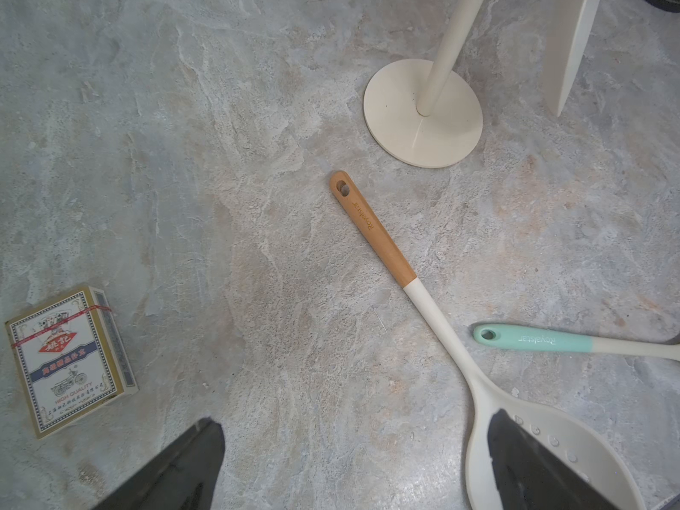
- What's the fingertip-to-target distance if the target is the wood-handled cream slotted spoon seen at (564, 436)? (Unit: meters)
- 0.253 m
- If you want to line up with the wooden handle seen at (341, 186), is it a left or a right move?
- left
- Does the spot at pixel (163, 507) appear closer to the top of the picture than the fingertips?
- no
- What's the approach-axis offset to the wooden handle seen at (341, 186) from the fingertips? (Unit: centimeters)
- 22.0 cm
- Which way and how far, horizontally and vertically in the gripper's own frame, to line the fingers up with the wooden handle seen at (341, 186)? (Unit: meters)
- left: 0.016 m and up: 0.026 m
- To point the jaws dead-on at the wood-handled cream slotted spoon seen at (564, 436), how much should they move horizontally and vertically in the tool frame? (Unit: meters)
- right: 0.180 m and down: 0.149 m
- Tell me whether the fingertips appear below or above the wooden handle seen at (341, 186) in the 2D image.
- below
